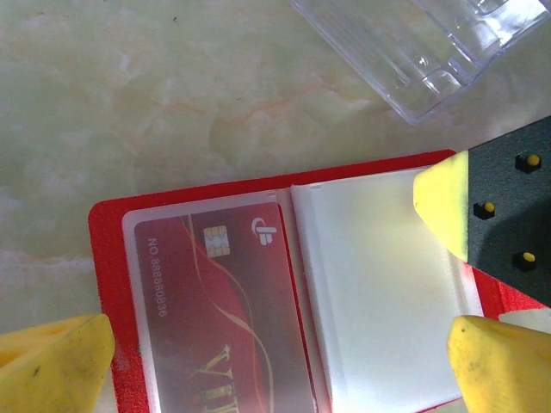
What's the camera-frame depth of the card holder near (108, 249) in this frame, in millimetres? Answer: about 121 mm
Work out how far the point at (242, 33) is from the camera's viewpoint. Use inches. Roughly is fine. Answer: about 6 in
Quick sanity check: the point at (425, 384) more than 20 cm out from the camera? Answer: no
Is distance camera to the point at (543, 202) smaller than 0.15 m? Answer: yes
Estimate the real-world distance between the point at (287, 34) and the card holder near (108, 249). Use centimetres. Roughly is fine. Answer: about 12 cm
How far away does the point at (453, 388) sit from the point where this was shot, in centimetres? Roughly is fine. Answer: about 14 cm
